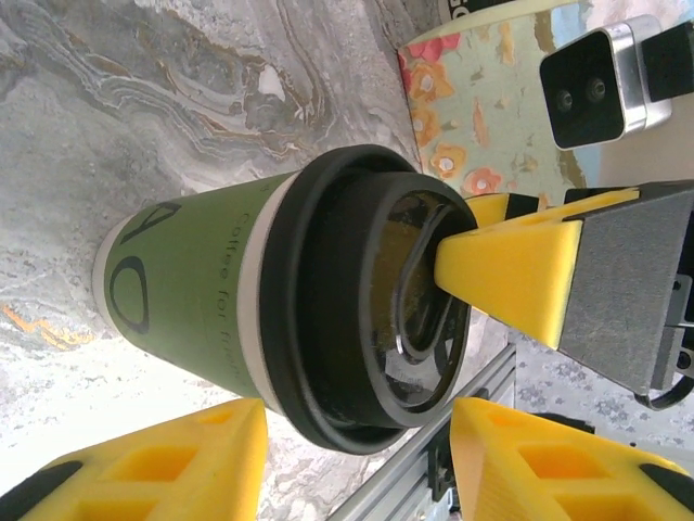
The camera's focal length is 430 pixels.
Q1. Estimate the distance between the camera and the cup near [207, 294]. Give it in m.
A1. 0.100

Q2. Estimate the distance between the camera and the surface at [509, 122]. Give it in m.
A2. 0.358

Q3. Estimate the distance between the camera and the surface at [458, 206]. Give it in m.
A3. 0.132

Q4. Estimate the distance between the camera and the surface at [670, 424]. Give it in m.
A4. 0.690

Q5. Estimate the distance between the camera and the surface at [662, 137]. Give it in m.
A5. 0.160

